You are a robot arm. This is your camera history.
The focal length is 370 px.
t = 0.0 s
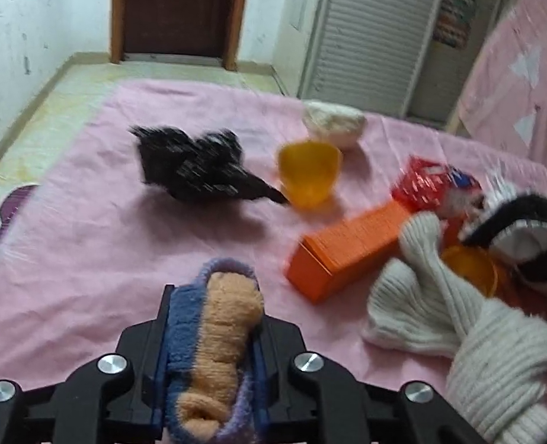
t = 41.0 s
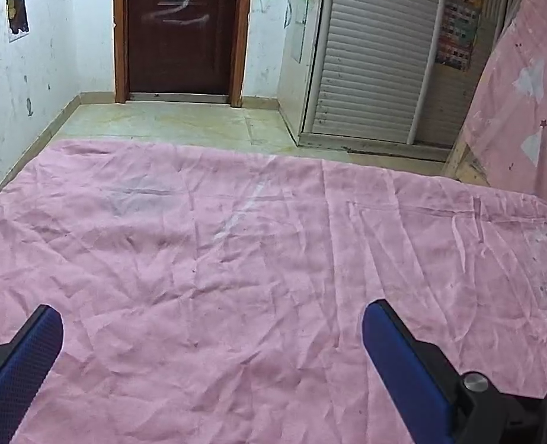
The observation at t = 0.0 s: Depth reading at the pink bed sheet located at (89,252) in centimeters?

16.2 centimetres

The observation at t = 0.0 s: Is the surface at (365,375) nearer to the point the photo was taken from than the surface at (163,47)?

yep

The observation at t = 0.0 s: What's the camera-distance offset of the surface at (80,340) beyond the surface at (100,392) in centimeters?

6.1 centimetres

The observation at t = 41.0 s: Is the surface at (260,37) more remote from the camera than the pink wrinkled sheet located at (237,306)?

yep

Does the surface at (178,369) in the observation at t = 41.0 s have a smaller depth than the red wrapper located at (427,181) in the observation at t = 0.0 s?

yep

